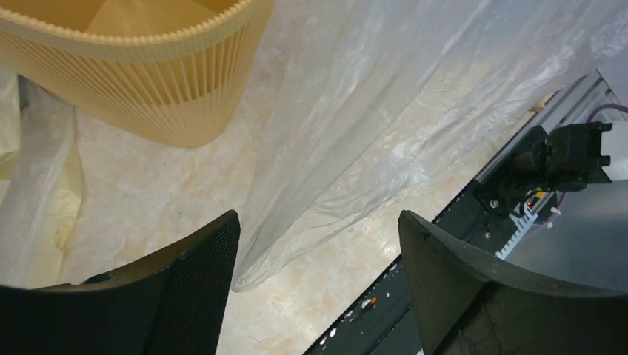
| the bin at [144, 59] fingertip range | 114 mm |
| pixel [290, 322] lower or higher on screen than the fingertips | lower |
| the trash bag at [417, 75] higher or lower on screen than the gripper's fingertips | higher |
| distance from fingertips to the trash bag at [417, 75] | 440 mm |
